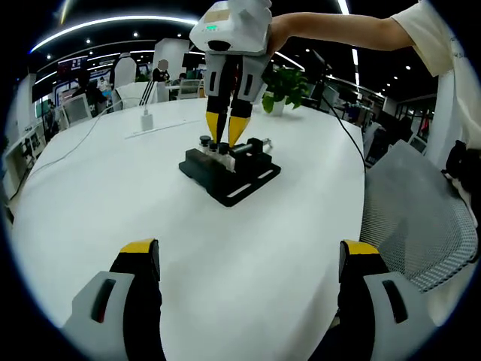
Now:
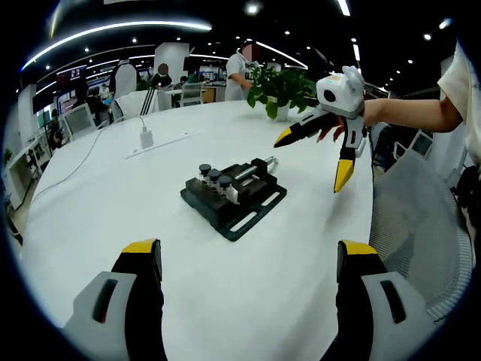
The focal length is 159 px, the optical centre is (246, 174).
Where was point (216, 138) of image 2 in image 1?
hidden
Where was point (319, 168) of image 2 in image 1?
[312, 154]
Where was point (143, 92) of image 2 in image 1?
[143, 83]
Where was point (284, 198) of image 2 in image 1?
[278, 175]
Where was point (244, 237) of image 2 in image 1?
[240, 203]
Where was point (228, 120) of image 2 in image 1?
hidden
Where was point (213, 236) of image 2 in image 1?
[209, 202]
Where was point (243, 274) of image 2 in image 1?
[239, 238]
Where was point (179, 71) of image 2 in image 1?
[178, 67]
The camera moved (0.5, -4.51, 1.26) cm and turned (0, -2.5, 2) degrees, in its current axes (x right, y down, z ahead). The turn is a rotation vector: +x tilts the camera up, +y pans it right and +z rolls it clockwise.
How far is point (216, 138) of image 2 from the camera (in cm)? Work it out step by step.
Same point in image 1: hidden, so can't triangulate
Depth ≈ 50.6 cm
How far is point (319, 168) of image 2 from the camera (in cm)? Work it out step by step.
Same point in image 1: (312, 154)
Lens distortion: too large to triangulate
Depth ≈ 39.7 cm
